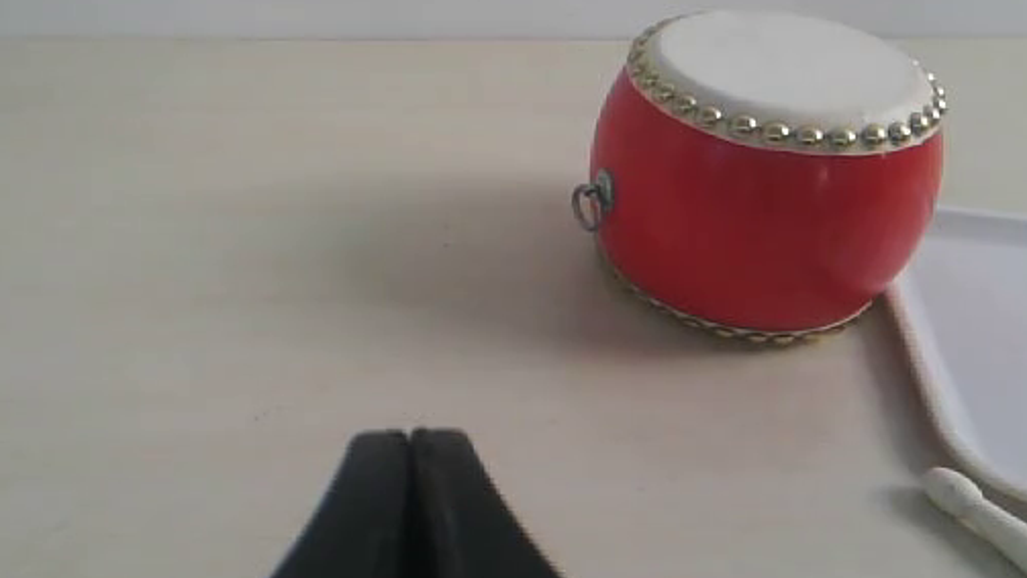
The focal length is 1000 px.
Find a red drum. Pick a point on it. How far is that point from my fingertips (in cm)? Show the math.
Where the fingertips would meet: at (412, 504), depth ≈ 12.0 cm
Red drum: at (770, 182), depth ≈ 37.2 cm
Forward = object depth − fingertip depth = 37.2 − 12.0 = 25.2 cm
Right of the fingertips ≈ 13.5 cm
Down from the fingertips ≈ -5.2 cm
Total distance = √(forward² + right² + down²) = √(25.2² + 13.5² + (-5.2)²) = 29.1 cm
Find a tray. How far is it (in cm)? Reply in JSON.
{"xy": [999, 374], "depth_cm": 40.9}
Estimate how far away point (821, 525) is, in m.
0.346
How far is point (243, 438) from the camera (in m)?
0.369
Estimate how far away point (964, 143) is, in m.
0.579
